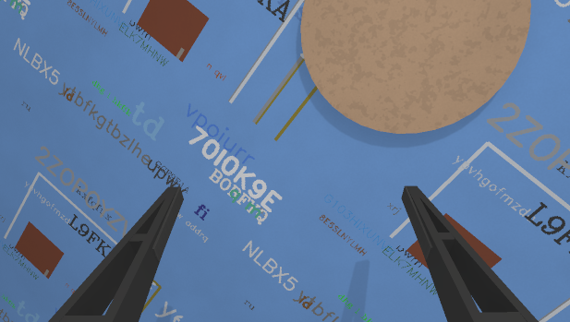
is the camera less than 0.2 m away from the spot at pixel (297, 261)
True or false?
True.
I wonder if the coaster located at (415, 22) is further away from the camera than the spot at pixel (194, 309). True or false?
False.
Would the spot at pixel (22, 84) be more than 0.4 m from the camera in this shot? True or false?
False.
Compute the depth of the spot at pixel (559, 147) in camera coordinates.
0.124 m.
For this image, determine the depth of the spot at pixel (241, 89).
0.153 m.
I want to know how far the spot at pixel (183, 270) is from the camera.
0.187 m.
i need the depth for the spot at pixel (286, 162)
0.156 m.
